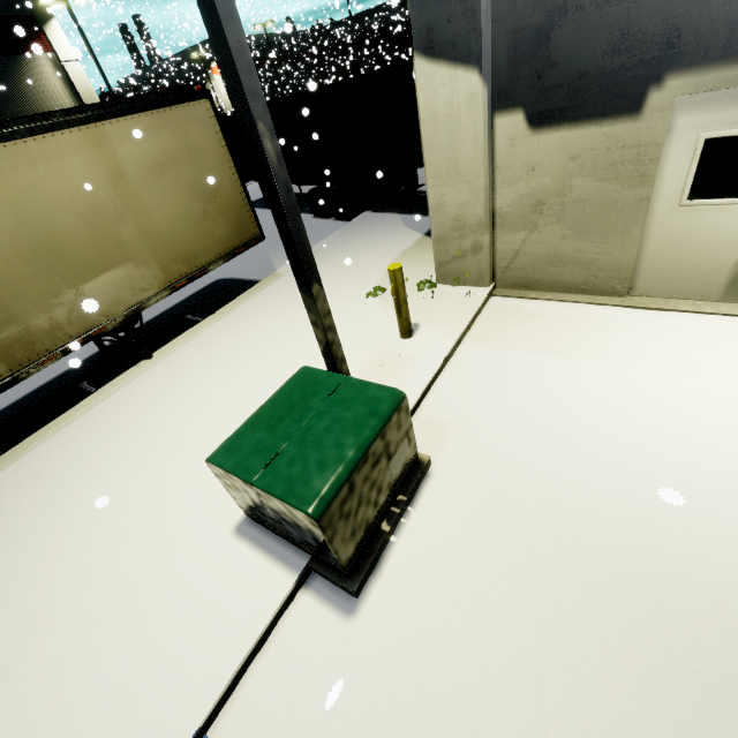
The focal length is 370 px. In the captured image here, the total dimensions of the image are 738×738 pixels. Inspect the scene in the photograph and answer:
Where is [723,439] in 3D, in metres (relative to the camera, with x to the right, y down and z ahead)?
(3.40, 0.68, 3.54)

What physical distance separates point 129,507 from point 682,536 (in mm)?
5411

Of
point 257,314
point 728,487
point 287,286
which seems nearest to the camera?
point 728,487

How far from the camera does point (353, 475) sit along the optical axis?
2834mm

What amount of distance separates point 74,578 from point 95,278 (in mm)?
4311

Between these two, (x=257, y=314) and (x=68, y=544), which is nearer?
(x=68, y=544)

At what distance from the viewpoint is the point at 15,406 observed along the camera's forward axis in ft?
23.6

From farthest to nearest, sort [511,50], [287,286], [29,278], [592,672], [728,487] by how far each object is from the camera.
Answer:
[287,286] > [29,278] > [511,50] > [728,487] > [592,672]

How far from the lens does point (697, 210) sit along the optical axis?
4590 mm

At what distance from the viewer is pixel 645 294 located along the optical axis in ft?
17.9

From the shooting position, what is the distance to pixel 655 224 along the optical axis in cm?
489

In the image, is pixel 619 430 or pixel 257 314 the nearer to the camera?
pixel 619 430

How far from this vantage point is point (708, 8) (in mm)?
3584

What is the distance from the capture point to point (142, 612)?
3.25m

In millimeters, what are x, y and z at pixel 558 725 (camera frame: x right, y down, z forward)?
(1190, 2239, 2314)

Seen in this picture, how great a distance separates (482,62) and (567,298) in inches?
136

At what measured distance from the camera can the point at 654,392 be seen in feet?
13.6

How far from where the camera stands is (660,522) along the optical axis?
309 cm

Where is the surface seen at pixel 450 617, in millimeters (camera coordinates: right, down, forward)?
(634, 1937, 2877)

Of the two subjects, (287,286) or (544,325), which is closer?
(544,325)

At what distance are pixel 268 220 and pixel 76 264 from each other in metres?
10.0

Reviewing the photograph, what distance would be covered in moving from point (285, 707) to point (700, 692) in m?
2.72

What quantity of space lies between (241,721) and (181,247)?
22.4 feet
